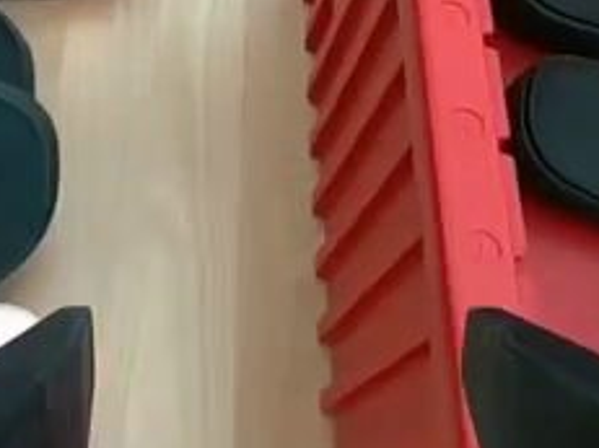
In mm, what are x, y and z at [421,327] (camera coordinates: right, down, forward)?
(37, 32, 270)

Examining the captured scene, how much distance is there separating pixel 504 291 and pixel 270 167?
0.234m

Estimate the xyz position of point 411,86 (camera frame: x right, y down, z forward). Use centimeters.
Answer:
(2.9, -3.6, 22.5)

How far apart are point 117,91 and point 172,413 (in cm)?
16.0

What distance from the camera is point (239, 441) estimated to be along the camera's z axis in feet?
1.195

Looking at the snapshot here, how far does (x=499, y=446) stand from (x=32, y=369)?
5.3 centimetres

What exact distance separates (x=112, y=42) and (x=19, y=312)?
0.155 m

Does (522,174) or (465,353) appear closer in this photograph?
(465,353)

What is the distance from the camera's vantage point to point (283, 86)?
43.7cm

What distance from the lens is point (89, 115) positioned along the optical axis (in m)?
0.402

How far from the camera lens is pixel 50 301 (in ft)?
1.192

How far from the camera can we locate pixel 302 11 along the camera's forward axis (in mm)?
457

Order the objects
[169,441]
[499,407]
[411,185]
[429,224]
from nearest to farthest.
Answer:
[499,407] < [429,224] < [411,185] < [169,441]

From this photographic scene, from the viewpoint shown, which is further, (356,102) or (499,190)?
(356,102)

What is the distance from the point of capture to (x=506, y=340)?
96 mm

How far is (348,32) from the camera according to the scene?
0.375 meters

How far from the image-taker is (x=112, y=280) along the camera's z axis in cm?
37.5

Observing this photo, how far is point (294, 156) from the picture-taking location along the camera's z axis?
42.4 cm

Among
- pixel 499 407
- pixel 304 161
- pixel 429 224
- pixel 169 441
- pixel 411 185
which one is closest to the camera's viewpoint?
pixel 499 407

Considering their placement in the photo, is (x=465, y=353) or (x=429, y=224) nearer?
(x=465, y=353)

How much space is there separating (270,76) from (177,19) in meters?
0.058

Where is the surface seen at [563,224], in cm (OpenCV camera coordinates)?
(12.9, 0.0, 43.5)

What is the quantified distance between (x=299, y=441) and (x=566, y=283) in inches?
6.03
